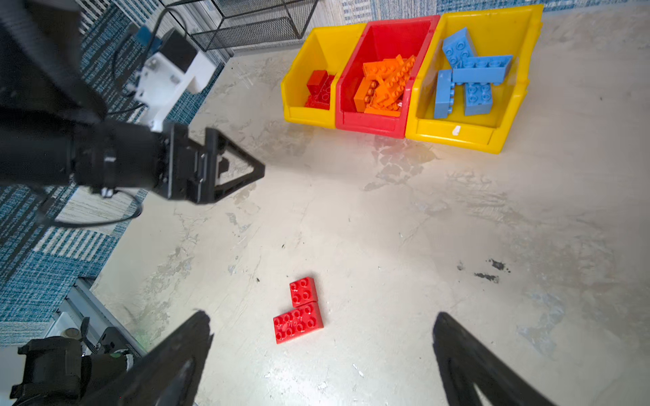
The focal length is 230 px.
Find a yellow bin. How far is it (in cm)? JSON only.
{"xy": [504, 31], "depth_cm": 31.9}
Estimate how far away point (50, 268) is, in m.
0.53
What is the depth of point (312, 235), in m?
0.37
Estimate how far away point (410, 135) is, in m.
0.34
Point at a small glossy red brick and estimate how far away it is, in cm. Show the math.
Location: (303, 288)
Edges: (291, 295), (315, 288)
Size in the image = √((315 - 291)² + (295 - 288)²) = 25 px
Real size ≈ 3.6 cm
Depth = focal length · real size / size in the image = 230 · 3.6 / 25 = 33.1 cm
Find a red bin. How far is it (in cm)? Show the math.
Location: (389, 38)
Edges: (364, 132), (397, 20)
Size in the image = √((397 - 364)² + (132 - 20)²) = 117 px
Real size ≈ 18.5 cm
Depth = focal length · real size / size in the image = 230 · 18.5 / 117 = 36.4 cm
